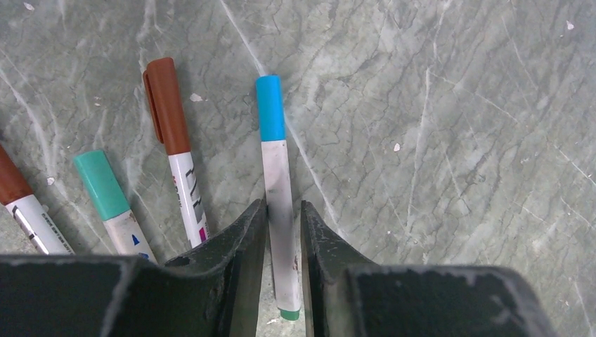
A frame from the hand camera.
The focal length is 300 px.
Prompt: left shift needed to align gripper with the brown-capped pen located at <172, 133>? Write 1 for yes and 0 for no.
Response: 1

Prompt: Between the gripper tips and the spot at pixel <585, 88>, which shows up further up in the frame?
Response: The spot at pixel <585, 88> is further up in the frame.

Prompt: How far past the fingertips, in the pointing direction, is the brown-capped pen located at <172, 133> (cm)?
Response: About 1.7 centimeters, forward only.

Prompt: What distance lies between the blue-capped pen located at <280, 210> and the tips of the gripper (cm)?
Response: About 0.3 centimeters.

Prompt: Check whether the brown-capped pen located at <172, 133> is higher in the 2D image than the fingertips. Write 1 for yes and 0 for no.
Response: 1.

